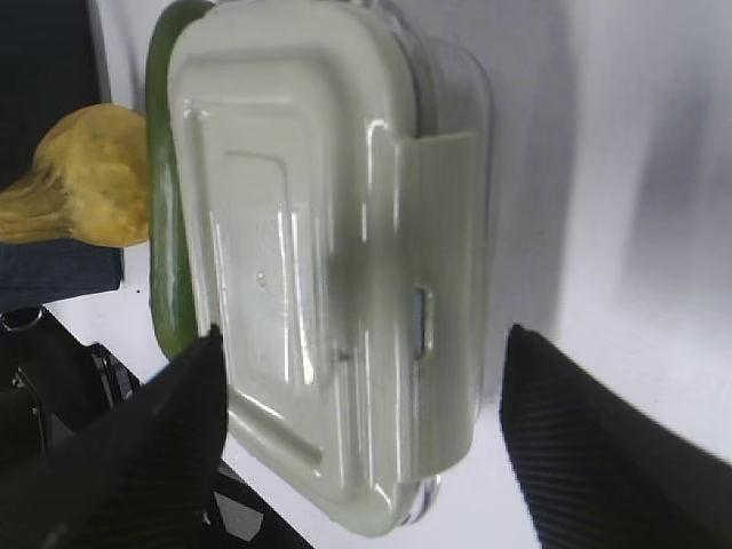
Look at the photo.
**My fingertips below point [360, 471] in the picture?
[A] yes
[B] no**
B

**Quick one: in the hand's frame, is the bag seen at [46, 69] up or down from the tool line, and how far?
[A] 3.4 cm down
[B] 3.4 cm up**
B

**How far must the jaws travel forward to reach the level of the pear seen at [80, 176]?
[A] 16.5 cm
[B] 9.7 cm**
A

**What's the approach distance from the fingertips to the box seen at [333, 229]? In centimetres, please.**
1.8 cm

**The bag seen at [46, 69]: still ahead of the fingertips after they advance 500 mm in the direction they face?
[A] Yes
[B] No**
B

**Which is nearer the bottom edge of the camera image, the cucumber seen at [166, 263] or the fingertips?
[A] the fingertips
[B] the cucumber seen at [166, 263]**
A

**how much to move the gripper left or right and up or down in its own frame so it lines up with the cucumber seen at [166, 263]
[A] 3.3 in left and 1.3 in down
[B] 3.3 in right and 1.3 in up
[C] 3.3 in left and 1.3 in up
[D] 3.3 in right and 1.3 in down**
A

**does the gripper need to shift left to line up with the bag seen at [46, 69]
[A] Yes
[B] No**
A

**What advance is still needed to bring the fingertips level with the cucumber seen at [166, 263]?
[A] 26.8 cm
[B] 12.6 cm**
B

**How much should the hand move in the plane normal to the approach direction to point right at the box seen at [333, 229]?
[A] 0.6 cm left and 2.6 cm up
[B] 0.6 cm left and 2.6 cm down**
A

